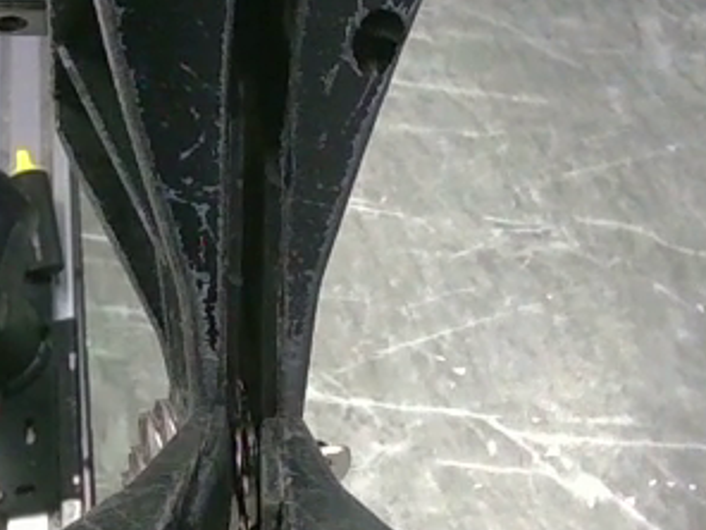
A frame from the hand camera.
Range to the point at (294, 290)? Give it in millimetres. I'd estimate 142 millimetres.
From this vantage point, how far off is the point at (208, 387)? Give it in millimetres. Its depth is about 145 millimetres.
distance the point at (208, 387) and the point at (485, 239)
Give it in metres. Best guess: 0.447 metres.
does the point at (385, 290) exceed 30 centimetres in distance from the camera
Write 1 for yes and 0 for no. 1
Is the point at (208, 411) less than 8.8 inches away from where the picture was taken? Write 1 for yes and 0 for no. 1
